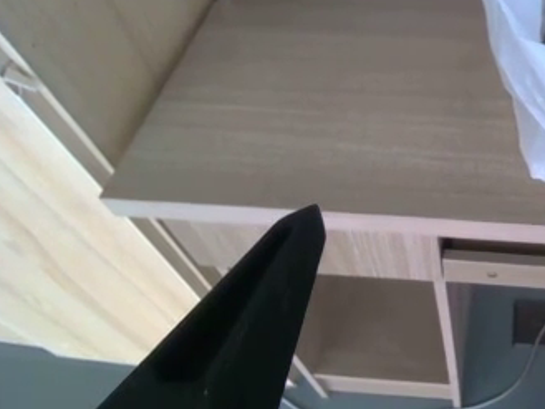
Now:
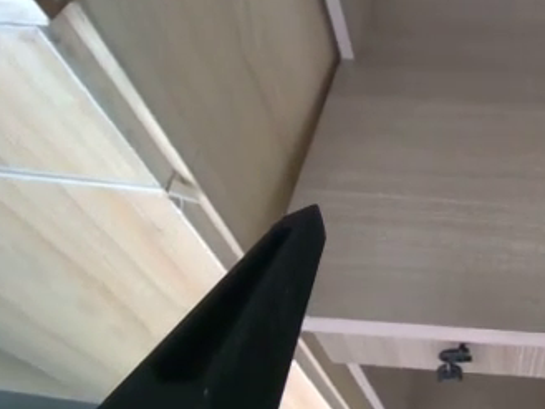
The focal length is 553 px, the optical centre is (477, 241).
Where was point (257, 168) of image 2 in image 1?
[114, 78]
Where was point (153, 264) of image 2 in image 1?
[18, 161]
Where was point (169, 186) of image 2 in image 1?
[4, 72]
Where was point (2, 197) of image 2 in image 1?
out of view
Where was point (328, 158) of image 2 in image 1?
[190, 77]
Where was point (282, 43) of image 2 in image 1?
out of view
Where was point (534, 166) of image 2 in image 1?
[372, 84]
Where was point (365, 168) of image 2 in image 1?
[221, 85]
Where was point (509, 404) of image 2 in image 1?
[416, 343]
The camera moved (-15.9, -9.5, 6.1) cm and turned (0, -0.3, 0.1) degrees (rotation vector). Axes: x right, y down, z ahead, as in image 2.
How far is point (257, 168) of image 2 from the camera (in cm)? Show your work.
Match in image 1: (114, 78)
Lens distortion: small
With the camera's turn undone = (114, 78) rotated by (0, 0.3, -0.1) degrees = (118, 79)
Shift in x = 118 − 257 = -139 px
Pixels from centre = 118 − 477 = -359 px
Depth = (focal length × move right − pixels from centre × move ahead) / shift = (553 × (-15.9) − (-359) × 6.1) / (-139) = (-8792.7 − (-2189.9)) / (-139) = -6602.8 / (-139) = 47.5 cm
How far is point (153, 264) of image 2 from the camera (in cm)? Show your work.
Match in image 1: (18, 161)
Lens distortion: small
With the camera's turn undone = (18, 161) rotated by (0, 0.3, -0.1) degrees = (23, 162)
Shift in x = 23 − 153 = -130 px
Pixels from centre = 23 − 477 = -454 px
Depth = (focal length × move right − pixels from centre × move ahead) / shift = (553 × (-15.9) − (-454) × 6.1) / (-130) = (-8792.7 − (-2769.4)) / (-130) = -6023.3 / (-130) = 46.3 cm
